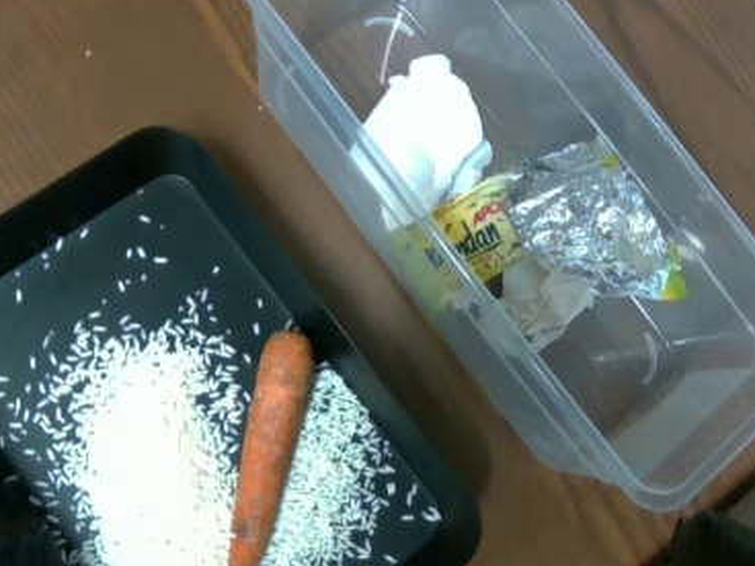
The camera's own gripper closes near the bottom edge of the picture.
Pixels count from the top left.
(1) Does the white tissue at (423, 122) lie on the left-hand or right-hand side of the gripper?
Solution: Right
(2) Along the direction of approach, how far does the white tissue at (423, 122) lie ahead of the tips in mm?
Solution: About 316 mm
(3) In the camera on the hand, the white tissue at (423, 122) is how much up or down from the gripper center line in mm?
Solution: Up: 4 mm
